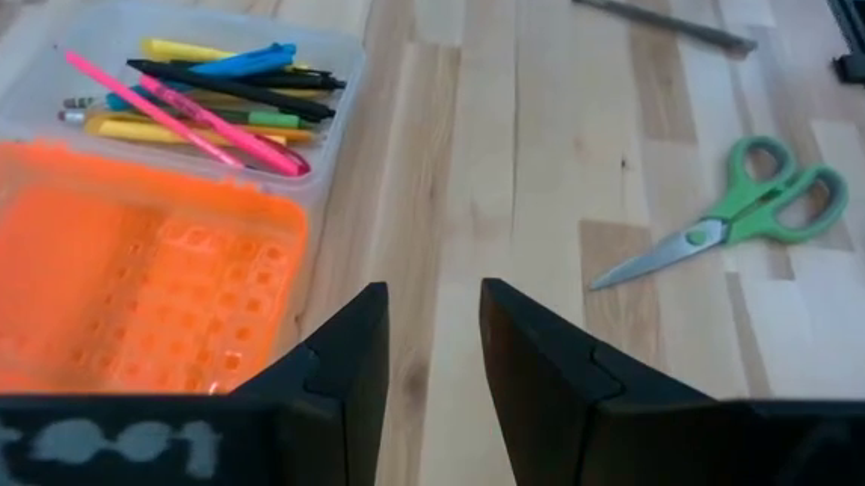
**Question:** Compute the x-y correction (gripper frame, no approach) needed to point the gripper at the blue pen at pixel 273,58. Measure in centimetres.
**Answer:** Left 9.8 cm, up 4.5 cm

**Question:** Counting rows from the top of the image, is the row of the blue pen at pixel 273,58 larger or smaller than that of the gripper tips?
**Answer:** Smaller

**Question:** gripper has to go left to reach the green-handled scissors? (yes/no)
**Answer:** No

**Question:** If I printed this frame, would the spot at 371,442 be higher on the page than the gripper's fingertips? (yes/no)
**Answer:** No

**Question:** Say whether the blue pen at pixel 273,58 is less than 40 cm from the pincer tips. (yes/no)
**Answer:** Yes

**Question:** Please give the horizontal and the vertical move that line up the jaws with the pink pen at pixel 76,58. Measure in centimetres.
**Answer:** Left 22.6 cm, up 4.6 cm

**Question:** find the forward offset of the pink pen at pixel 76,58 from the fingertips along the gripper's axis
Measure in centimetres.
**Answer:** 24.5 cm

